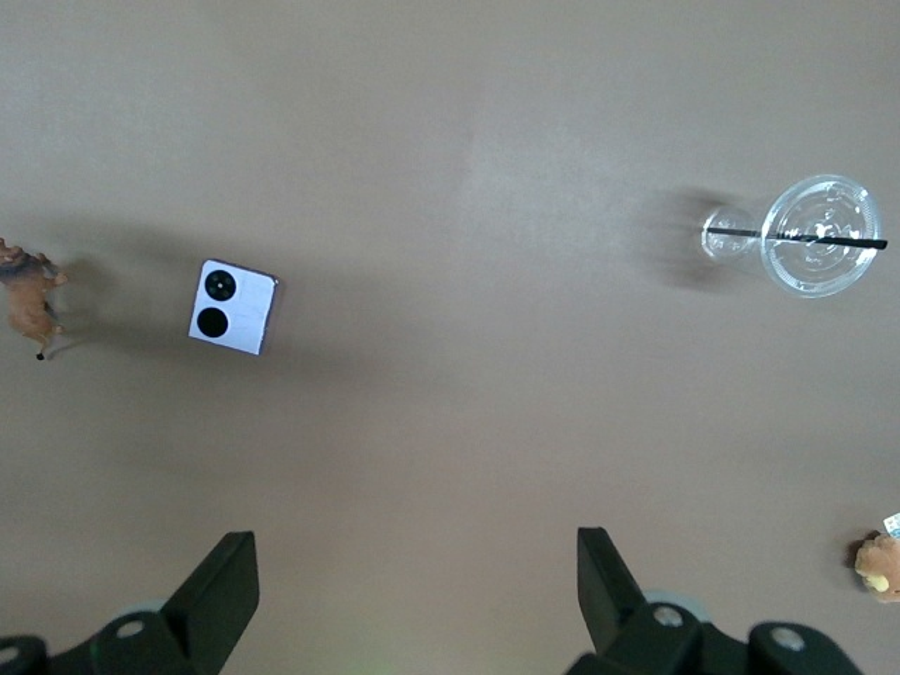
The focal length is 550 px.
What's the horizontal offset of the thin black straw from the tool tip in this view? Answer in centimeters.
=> right 32.4 centimetres
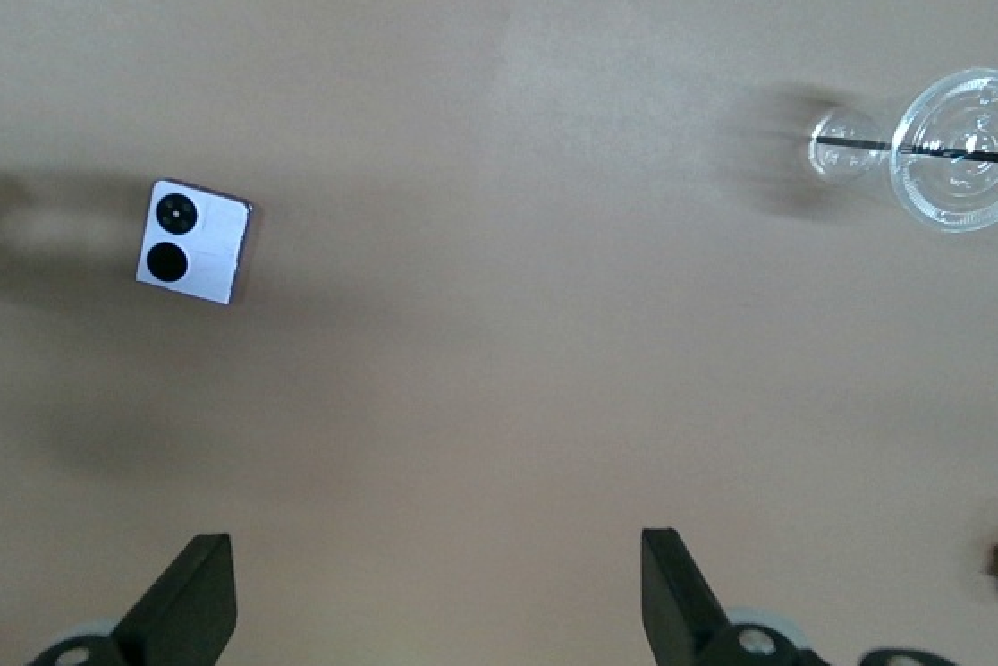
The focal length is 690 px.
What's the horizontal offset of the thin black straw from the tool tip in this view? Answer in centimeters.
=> right 27.6 centimetres
